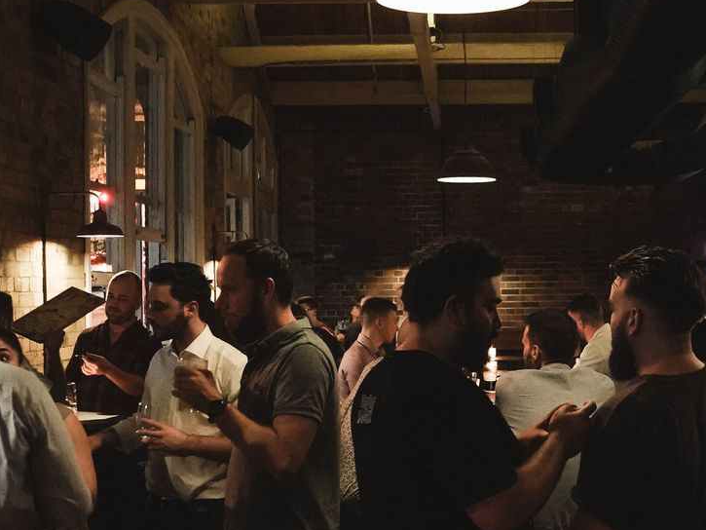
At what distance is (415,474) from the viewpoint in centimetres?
246

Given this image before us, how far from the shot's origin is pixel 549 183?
51.4 feet

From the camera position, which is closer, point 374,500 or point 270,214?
point 374,500

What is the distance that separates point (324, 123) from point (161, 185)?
230 inches

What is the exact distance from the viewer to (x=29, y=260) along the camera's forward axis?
7.00 m

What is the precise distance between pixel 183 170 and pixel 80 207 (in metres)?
3.22

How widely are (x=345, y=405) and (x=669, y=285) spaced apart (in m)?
3.39

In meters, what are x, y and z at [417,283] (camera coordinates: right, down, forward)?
(0.13, 0.04, 2.57)

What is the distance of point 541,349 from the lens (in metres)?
4.28

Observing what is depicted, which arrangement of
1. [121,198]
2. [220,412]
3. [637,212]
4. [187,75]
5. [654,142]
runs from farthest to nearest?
1. [637,212]
2. [654,142]
3. [187,75]
4. [121,198]
5. [220,412]

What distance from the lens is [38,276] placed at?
7.11 meters

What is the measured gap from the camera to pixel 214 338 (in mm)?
4513

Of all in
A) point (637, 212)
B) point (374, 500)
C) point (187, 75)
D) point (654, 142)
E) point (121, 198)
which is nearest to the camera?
point (374, 500)

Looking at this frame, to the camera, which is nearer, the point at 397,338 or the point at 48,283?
the point at 397,338

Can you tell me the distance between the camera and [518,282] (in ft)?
50.9

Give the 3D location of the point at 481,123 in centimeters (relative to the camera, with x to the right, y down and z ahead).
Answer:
(151, -167, 1561)

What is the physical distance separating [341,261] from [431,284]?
1313 cm

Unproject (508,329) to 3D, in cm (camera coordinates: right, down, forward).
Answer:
(178, 73, 1515)

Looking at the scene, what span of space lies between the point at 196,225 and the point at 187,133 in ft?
2.45

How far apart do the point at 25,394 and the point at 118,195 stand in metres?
6.08

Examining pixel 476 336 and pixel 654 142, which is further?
pixel 654 142

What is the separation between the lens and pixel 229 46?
1239cm

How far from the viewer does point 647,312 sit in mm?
2588
